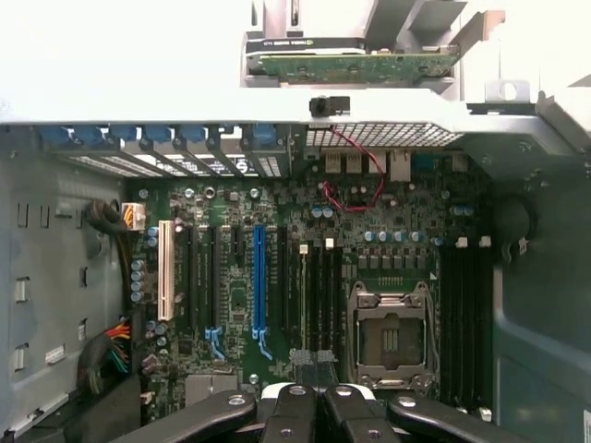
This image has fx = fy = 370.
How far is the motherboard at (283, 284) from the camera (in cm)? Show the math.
Actual size ≈ 27.6 cm
Opposite edges: (131, 298), (440, 271)
Apparent size = √((440 − 131)² + (298 − 271)²) = 310 px
Depth = focal length × actual size / apparent size = 370 × 27.6 / 310 = 32.9 cm
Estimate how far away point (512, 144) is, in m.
0.225
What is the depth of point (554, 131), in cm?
19.4
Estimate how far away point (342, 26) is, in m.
0.340
